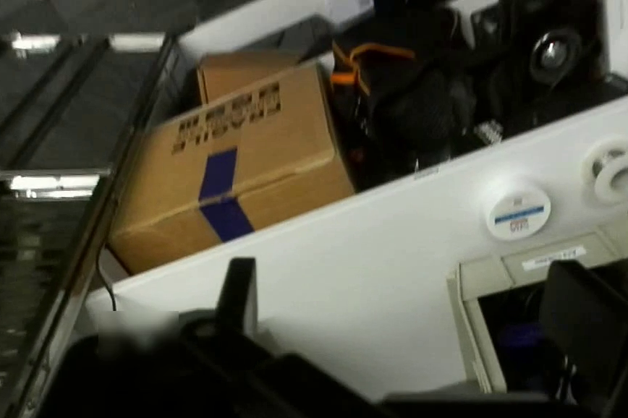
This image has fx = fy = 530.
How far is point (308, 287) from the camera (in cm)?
65.8
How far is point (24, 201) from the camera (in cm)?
76.1
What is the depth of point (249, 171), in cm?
70.6
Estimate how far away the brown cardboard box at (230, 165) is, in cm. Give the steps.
Real size ≈ 32.1 cm
Edge pixels: (119, 207), (331, 128)
Size in pixels = sqrt((331 - 119)^2 + (207 - 128)^2) = 226 px
Distance = focal length * real size / size in pixels = 530 * 32.1 / 226 = 75.3 cm
